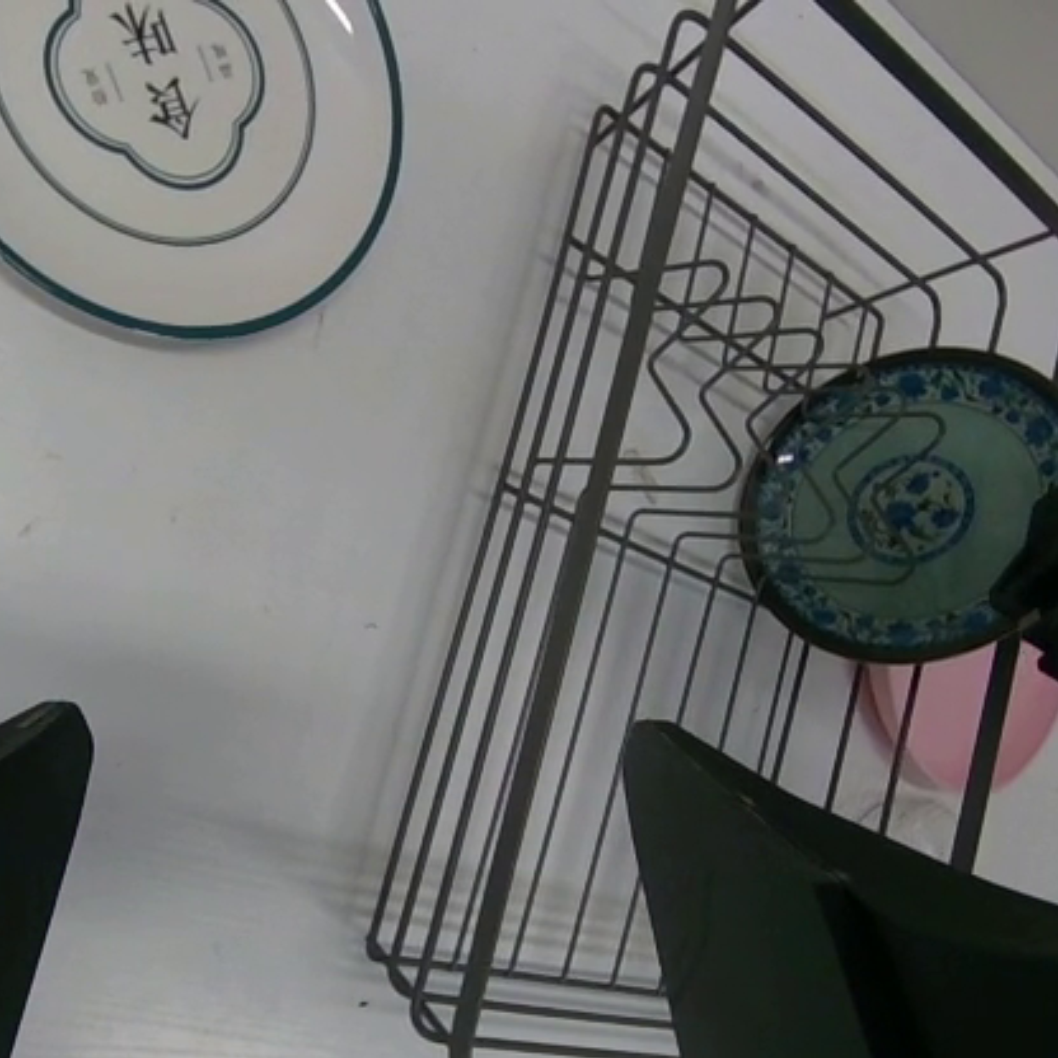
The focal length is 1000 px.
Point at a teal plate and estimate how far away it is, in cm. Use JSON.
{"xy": [891, 494], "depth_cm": 45.9}
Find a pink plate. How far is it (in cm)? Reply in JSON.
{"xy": [954, 685], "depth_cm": 59.9}
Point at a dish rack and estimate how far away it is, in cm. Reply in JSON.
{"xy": [789, 214], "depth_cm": 50.9}
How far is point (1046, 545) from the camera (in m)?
0.35
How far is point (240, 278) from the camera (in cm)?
35.8
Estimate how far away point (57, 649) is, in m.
0.34
